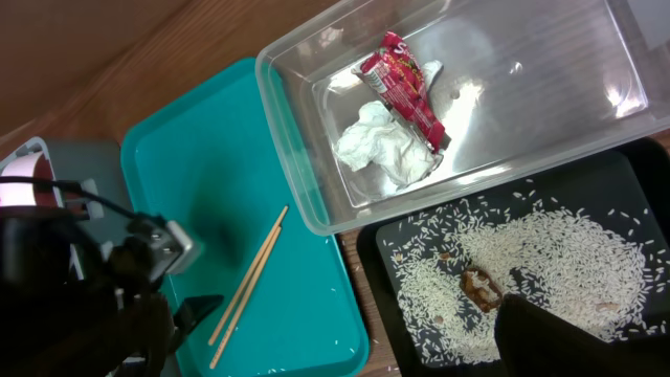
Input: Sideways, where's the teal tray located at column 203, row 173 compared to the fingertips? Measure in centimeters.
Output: left 18.4
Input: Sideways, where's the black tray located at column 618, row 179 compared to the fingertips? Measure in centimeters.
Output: right 25.3
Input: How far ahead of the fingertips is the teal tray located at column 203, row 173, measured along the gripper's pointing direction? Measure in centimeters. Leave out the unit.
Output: 37.2
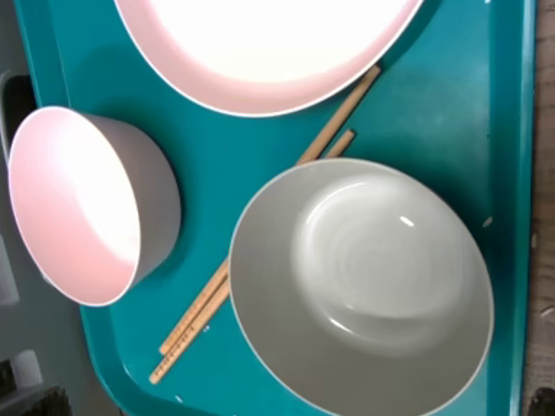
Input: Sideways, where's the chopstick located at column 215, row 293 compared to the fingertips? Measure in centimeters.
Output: left 5.2
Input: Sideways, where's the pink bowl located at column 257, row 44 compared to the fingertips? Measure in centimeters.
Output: left 2.1
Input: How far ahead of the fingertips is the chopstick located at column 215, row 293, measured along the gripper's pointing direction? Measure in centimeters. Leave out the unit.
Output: 18.4
